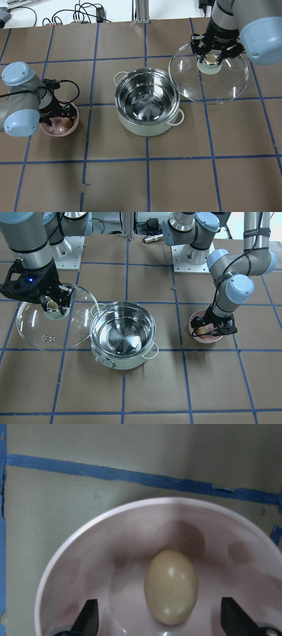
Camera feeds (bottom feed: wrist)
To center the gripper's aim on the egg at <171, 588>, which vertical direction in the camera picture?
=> Up
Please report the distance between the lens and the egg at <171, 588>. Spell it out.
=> Fifteen centimetres
